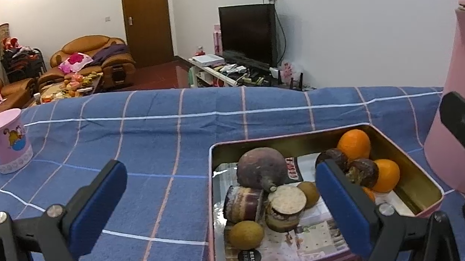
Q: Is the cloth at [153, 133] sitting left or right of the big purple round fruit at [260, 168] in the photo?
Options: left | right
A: left
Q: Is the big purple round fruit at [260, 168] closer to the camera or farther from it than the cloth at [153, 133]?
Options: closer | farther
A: closer
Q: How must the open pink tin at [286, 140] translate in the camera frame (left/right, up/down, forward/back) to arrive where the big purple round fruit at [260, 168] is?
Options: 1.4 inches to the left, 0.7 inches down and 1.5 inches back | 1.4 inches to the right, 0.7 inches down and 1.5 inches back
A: 1.4 inches to the left, 0.7 inches down and 1.5 inches back
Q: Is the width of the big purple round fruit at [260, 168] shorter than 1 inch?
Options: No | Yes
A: No
